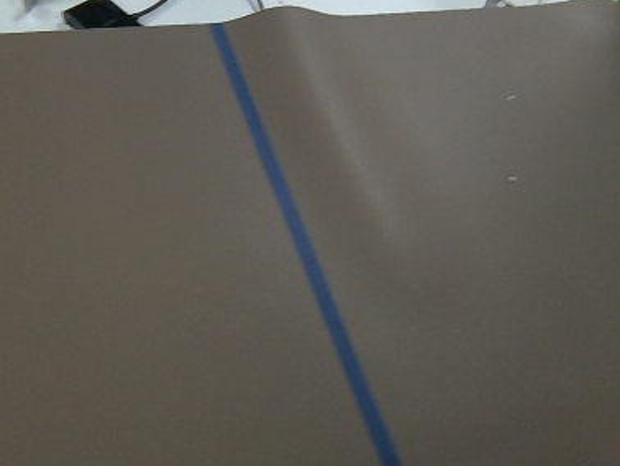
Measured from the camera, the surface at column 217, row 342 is 40.1 centimetres away.
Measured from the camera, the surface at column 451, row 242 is 47.3 centimetres away.
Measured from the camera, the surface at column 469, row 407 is 41.1 centimetres away.
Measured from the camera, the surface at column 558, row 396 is 42.6 centimetres away.
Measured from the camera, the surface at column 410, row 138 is 51.7 centimetres away.
